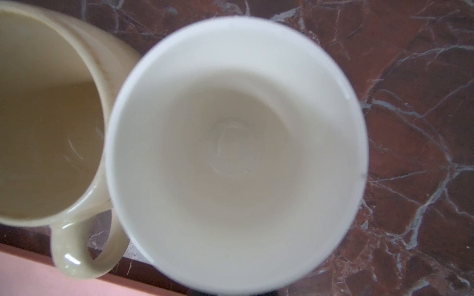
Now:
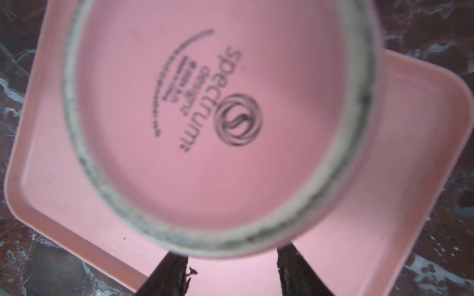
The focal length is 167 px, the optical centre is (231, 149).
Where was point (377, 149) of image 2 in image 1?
out of view
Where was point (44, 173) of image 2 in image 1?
out of view
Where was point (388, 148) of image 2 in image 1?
out of view
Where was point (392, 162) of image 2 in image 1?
out of view
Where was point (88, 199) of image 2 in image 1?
out of view
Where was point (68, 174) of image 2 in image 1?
out of view
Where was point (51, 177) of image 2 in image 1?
out of view
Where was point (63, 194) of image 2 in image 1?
out of view
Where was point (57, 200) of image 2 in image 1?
out of view
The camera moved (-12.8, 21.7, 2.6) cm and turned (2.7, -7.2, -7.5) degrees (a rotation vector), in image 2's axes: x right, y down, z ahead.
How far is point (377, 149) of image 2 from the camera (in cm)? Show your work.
Same point in image 1: out of view, so can't triangulate
Estimated depth ≈ 13.8 cm
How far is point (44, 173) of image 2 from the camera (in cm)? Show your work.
Same point in image 1: out of view, so can't triangulate
Estimated depth ≈ 19.1 cm
